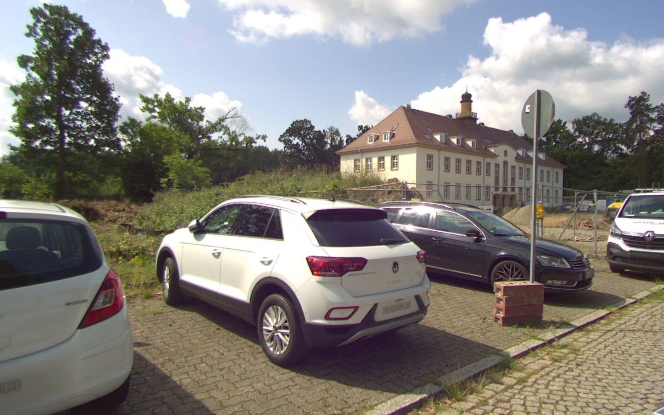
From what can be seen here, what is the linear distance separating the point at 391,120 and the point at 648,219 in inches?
2333

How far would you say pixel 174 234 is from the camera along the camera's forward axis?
5.92 meters

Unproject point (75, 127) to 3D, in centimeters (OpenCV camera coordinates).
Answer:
(-3084, -927, 5035)

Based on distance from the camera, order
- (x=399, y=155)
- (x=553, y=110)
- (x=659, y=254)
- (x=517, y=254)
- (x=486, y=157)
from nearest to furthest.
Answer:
(x=553, y=110) → (x=517, y=254) → (x=659, y=254) → (x=399, y=155) → (x=486, y=157)

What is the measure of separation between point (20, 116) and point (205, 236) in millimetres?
50838

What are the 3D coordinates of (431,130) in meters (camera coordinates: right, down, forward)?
(15.37, -11.41, 65.45)

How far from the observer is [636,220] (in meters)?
9.69

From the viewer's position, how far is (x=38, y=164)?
150ft

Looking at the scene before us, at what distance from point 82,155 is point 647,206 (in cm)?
5223

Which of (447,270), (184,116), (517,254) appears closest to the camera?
(517,254)

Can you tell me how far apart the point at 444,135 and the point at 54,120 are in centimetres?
5114

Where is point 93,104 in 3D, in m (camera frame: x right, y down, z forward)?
(-26.49, -11.04, 46.66)

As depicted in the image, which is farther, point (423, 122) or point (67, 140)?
point (423, 122)

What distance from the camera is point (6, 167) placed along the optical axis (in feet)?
158

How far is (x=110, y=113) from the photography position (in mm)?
47039

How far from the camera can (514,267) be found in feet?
23.5

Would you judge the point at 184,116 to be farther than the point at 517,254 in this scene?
Yes

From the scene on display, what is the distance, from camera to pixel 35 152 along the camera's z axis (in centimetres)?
4659

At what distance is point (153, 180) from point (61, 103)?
43.4 ft

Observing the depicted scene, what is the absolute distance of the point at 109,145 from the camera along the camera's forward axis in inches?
1880

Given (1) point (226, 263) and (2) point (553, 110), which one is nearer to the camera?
(1) point (226, 263)

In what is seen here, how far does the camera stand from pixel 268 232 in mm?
4873

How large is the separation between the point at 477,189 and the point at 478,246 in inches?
2576
